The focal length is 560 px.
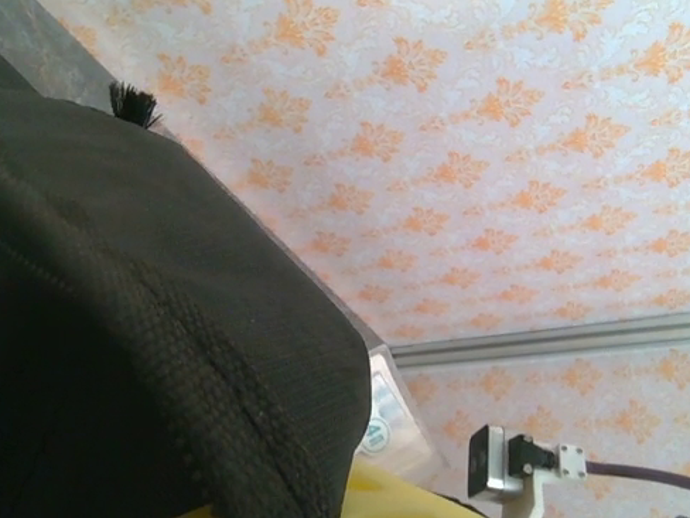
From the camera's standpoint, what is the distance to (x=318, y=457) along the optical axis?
62 mm

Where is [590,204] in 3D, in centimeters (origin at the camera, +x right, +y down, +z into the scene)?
(26.0, -5.7, 61.2)

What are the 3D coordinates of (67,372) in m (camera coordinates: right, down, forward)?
(-0.078, 0.032, 0.149)

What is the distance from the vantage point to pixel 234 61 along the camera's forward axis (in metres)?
0.467

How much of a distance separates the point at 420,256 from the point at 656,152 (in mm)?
283

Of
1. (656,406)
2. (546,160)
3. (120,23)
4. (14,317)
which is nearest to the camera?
(14,317)

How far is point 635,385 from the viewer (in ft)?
2.645

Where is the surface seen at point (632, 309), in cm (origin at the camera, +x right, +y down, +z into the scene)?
(40.3, 7.1, 80.4)

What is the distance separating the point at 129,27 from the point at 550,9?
0.322 metres

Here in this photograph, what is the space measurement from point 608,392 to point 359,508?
0.850 meters

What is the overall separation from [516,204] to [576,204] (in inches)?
2.40

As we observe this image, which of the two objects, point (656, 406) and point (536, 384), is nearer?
point (656, 406)

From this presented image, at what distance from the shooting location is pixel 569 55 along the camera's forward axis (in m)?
0.453

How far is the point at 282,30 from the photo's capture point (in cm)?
44.1

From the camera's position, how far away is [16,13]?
38.2 cm

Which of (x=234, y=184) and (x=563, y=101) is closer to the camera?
(x=563, y=101)

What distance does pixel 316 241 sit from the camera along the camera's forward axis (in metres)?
0.700

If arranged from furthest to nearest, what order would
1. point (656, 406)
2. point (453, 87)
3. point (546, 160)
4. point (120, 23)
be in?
point (656, 406) → point (546, 160) → point (453, 87) → point (120, 23)

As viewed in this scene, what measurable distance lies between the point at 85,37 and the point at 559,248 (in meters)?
0.552

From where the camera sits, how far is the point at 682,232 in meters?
0.646

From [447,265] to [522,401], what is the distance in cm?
28.2

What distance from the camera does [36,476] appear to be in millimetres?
137

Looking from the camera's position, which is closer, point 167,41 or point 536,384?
point 167,41
